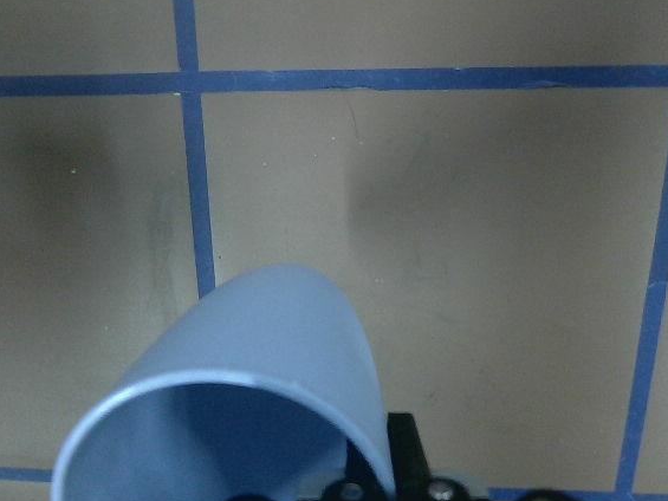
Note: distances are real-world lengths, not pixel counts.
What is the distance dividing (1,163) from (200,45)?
126 millimetres

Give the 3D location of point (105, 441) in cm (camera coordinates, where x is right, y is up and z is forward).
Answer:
(-6.0, -5.1, 14.6)

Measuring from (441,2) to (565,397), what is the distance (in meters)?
0.219

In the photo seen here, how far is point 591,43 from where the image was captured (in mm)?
248

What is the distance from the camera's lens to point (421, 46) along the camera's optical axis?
0.836 ft

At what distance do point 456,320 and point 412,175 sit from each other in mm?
84

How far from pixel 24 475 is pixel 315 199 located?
0.265m

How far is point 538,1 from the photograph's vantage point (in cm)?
24.5

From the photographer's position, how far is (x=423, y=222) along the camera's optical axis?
11.05 inches

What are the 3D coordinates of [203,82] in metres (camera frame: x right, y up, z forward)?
(-0.064, 0.083, 0.269)

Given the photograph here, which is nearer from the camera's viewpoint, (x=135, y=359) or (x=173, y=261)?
(x=173, y=261)

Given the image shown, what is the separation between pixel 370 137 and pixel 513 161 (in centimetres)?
7.1

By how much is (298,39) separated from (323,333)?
0.528ft

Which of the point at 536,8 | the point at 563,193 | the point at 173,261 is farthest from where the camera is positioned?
the point at 173,261

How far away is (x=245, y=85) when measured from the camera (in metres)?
0.267

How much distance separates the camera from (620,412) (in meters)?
0.304

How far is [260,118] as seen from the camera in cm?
27.2

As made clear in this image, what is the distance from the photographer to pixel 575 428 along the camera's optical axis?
310 millimetres

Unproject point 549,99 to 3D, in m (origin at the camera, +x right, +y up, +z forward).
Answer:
(0.102, 0.072, 0.257)

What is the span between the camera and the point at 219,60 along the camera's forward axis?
0.265 metres

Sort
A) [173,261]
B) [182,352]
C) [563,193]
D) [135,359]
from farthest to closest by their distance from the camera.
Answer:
[135,359] → [173,261] → [563,193] → [182,352]

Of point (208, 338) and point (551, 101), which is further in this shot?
point (551, 101)

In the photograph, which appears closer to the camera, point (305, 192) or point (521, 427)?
point (305, 192)
